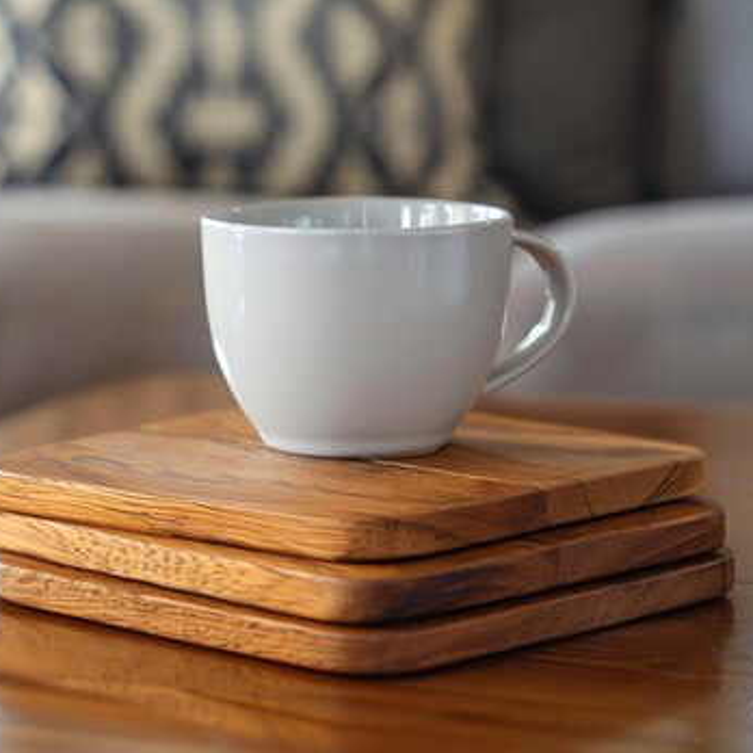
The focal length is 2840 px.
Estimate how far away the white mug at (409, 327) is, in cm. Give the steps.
Opposite edges: (205, 310), (572, 310)
Actual size ~ 10.0 cm
Apparent size = 572 - 205 = 367 px
Distance = focal length * actual size / apparent size = 2840 * 10.0 / 367 = 77.4 cm
